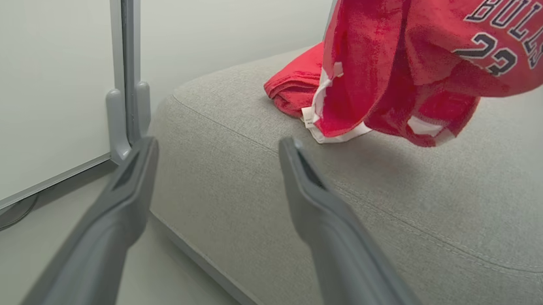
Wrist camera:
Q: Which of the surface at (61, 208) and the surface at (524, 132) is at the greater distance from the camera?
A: surface at (61, 208)
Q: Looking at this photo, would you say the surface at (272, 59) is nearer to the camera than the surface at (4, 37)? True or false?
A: False
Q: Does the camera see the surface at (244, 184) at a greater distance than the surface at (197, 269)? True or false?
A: False
